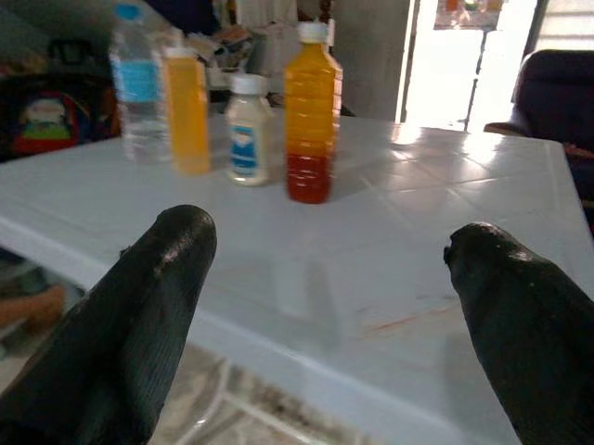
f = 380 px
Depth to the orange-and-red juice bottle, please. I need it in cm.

39.8 centimetres

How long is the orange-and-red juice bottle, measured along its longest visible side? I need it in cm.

19.3 centimetres

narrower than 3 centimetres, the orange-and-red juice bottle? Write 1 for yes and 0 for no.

0

